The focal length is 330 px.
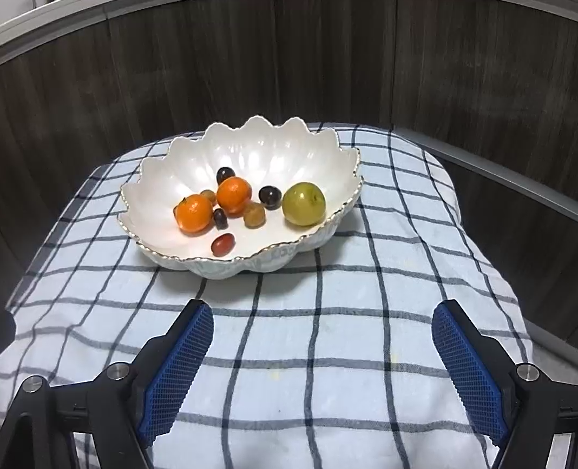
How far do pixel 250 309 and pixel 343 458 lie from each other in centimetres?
16.1

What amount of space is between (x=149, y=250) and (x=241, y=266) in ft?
0.279

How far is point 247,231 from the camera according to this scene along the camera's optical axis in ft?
1.254

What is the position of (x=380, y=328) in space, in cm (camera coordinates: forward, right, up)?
(27.5, 7.8, -8.3)

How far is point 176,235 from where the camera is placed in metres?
0.385

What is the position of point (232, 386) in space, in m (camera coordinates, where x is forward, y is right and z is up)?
(0.249, -0.048, -0.123)

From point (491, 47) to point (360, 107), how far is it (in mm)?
350

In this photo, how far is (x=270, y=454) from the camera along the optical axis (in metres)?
0.203

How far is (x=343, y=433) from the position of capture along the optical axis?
8.26 inches

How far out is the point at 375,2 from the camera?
1.758 feet

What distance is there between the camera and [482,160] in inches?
21.92

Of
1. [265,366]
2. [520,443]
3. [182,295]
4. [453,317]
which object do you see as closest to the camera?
[520,443]

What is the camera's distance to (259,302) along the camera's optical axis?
31.5 cm

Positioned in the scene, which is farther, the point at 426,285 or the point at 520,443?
the point at 426,285

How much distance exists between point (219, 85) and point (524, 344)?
0.825 metres

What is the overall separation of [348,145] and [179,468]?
19.32 inches

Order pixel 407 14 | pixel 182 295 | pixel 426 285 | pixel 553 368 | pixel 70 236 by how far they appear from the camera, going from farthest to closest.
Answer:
1. pixel 553 368
2. pixel 407 14
3. pixel 70 236
4. pixel 182 295
5. pixel 426 285

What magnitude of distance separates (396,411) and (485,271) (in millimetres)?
175

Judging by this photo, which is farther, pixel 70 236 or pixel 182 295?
pixel 70 236

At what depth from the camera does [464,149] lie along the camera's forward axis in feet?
1.893

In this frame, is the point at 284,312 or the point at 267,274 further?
the point at 267,274

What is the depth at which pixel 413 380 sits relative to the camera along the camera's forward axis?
0.233 meters

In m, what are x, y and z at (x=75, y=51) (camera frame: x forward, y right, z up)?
(0.498, -0.446, 0.353)
